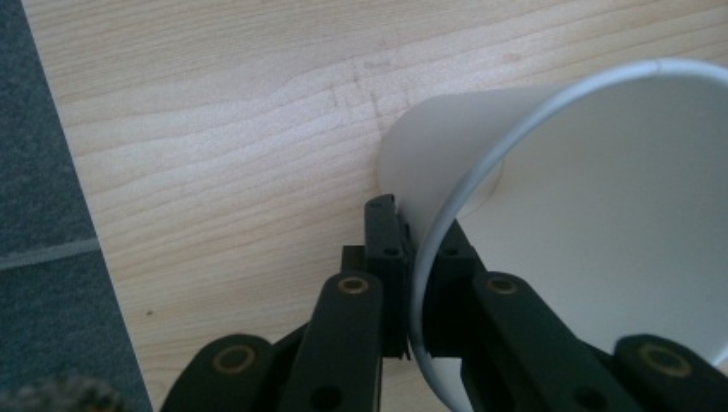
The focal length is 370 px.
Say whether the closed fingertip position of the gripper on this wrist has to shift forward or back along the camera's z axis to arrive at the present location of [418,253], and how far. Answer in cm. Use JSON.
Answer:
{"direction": "back", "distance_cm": 3.3}

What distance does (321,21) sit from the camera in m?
0.181

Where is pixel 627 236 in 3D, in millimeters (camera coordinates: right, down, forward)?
(97, 11, 137)

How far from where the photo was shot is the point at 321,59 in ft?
0.597

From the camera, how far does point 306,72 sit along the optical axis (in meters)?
0.182

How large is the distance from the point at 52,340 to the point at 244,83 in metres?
1.038

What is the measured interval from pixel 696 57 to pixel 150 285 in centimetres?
30.6

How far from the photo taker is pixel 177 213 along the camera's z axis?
0.597 feet

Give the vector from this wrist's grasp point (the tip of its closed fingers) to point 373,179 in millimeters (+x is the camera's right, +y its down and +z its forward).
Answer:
(-5, -21, 74)

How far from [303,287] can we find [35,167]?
949 millimetres

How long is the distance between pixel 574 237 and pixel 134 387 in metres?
1.079

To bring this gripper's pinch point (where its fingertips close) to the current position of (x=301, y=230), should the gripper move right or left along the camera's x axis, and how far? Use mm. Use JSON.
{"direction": "left", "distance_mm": 41}

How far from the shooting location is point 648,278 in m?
0.129

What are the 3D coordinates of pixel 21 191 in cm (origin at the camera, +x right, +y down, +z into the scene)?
(-76.3, -3.3, 82.2)

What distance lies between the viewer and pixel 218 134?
0.181 metres

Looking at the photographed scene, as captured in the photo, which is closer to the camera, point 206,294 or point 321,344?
point 321,344

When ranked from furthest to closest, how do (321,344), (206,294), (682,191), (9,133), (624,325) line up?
(9,133), (206,294), (624,325), (682,191), (321,344)

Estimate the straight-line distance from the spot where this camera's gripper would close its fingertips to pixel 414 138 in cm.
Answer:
4.1

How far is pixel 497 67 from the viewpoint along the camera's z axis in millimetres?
188

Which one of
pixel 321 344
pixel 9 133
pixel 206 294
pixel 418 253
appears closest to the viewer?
pixel 321 344

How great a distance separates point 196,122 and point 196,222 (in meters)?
0.048

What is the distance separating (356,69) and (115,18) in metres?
0.115

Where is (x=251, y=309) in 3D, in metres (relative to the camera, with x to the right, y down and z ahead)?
(-0.057, 0.052, 0.188)

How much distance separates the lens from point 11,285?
2.775ft

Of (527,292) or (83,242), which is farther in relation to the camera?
(83,242)

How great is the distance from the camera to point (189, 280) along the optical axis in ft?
0.607
